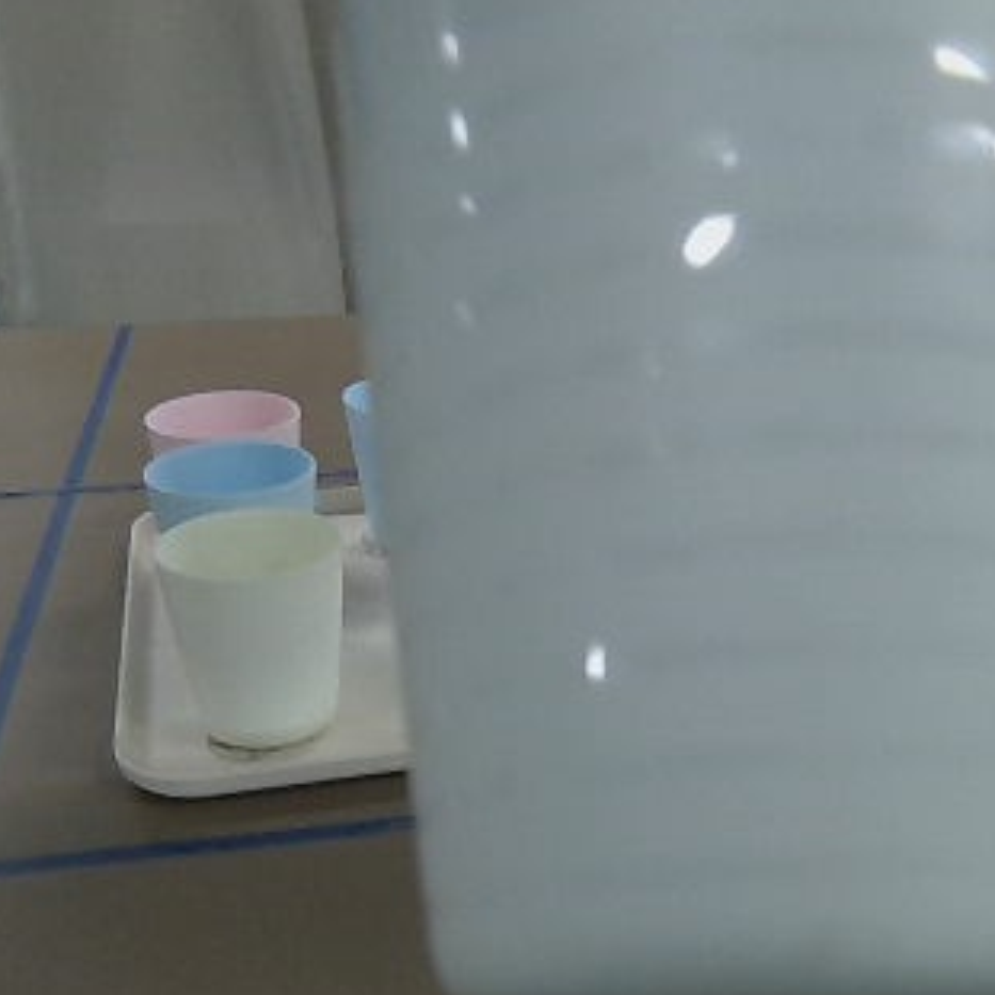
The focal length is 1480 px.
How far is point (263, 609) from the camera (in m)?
0.589
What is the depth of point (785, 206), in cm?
13.7
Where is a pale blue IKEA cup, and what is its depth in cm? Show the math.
Location: (231, 475)
Endpoints: (149, 491), (314, 469)
Span in the image = sqrt((314 - 149)**2 + (491 - 469)**2) = 166 px
True span ~ 7.4 cm
Distance = focal length * true span / span in the image = 1480 * 7.4 / 166 = 66.0 cm
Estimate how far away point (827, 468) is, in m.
0.137
